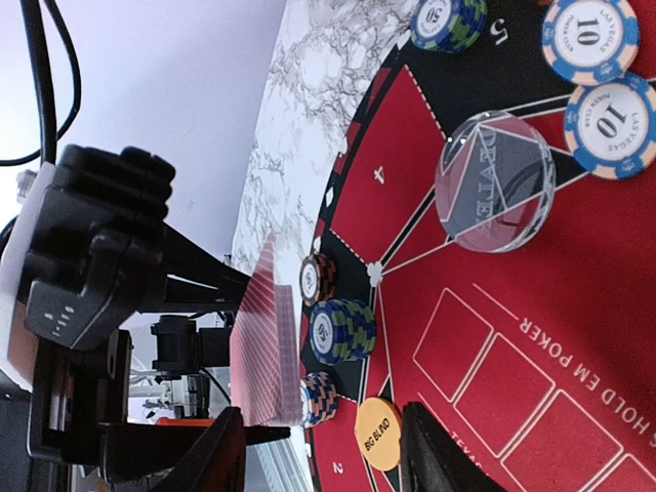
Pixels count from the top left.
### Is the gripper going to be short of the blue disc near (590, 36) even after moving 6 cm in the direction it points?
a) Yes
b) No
b) No

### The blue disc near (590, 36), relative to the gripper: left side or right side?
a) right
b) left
a) right

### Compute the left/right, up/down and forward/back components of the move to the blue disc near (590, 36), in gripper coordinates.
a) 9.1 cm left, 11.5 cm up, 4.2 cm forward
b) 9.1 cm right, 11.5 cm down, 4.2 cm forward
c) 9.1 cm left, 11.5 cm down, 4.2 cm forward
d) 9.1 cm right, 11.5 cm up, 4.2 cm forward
d) 9.1 cm right, 11.5 cm up, 4.2 cm forward

